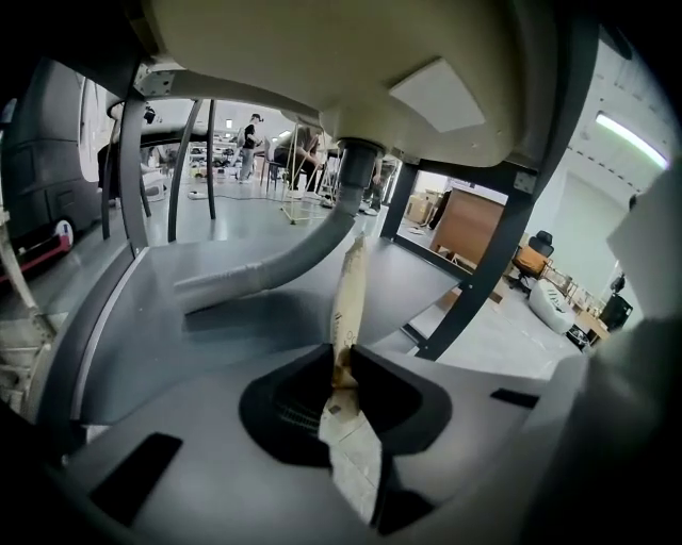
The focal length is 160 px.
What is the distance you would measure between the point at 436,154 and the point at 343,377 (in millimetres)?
351

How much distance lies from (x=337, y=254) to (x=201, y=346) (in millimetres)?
262

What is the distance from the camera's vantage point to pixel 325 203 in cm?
176.1

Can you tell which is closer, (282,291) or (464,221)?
(282,291)

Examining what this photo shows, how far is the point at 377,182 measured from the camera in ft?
6.33

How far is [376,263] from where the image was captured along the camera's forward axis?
332 millimetres

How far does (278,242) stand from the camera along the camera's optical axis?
0.31 m

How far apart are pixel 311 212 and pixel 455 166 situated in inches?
43.93

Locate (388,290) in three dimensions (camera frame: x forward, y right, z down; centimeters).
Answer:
(24.9, 7.6, 3.3)

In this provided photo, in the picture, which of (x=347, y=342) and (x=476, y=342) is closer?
(x=347, y=342)

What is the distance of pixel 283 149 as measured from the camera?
1724 millimetres

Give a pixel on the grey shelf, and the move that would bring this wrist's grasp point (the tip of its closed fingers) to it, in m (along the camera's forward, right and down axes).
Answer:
[204,325], offset (0.009, -0.135, -0.001)

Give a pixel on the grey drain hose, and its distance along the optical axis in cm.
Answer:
(272, 269), 16.1 cm

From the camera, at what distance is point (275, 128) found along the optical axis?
3.92 meters

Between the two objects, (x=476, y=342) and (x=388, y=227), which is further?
(x=476, y=342)

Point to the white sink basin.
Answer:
(352, 65)

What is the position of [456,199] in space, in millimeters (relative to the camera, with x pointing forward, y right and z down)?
(751, 653, -394)

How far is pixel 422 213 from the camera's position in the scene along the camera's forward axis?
297.8 cm

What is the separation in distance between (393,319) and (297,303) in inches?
4.64

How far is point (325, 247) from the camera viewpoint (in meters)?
0.19
